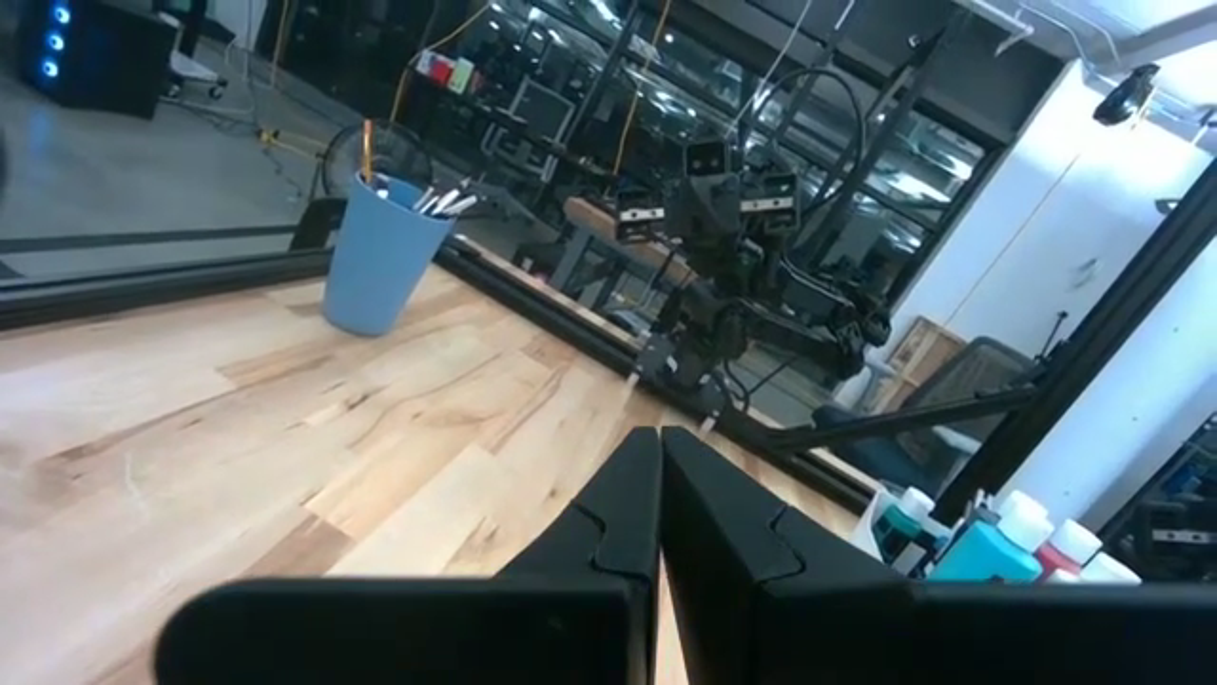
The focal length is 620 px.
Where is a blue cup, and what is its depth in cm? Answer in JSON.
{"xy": [390, 238], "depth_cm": 48.7}
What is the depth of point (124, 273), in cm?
40.7
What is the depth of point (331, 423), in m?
0.407
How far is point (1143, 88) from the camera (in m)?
3.618
